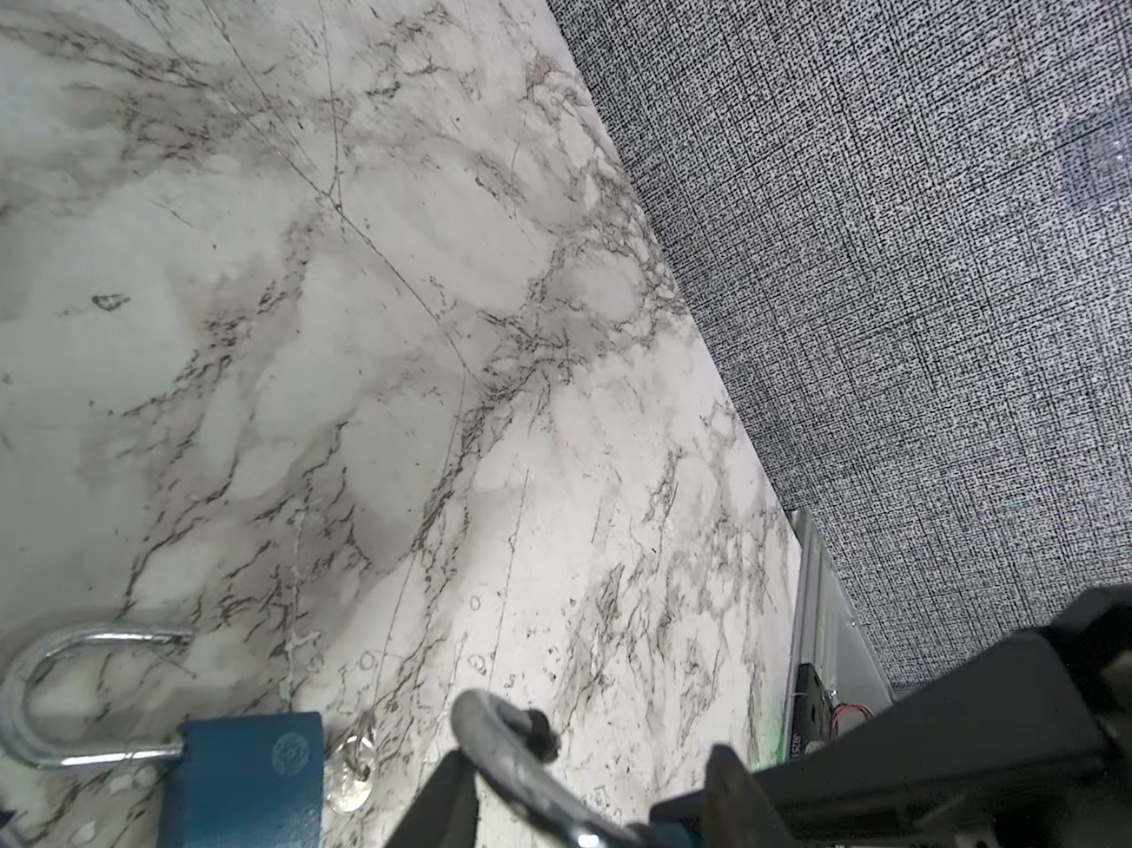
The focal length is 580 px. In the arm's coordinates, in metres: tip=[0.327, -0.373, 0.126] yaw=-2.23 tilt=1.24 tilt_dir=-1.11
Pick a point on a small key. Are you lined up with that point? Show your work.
Small key: at (350, 775)
Going straight down, the gripper lands at: (256, 805)
Offset right in the picture ≈ 0.033 m
Offset up in the picture ≈ 0.009 m
Picture right, in the arm's axes = (cos(yaw), sin(yaw)) = (cos(-2.23), sin(-2.23)) = (-0.612, -0.790)
Picture up, in the arm's axes = (-sin(yaw), cos(yaw)) = (0.790, -0.612)
Move = offset right * picture right + offset up * picture up = 0.033 * (-0.612, -0.790) + 0.009 * (0.790, -0.612) = (-0.013, -0.032) m
Goal = tip + move = (0.327, -0.373) + (-0.013, -0.032) = (0.314, -0.405) m
Length of the move = sqrt((-0.013)^2 + (-0.032)^2) = 0.035 m
Lined up (within 0.02 m)? 0.035 >= 0.02, so no
